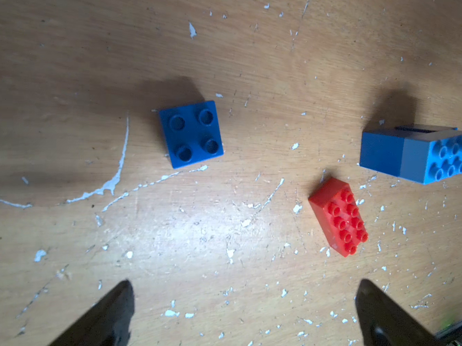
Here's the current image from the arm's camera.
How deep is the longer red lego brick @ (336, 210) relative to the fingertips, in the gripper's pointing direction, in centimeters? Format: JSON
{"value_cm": 9.7}
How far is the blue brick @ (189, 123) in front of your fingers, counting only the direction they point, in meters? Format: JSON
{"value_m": 0.063}
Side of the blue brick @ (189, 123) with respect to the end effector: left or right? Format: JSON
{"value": "left"}
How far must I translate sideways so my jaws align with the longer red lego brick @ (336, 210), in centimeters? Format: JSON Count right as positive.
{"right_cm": 8.4}
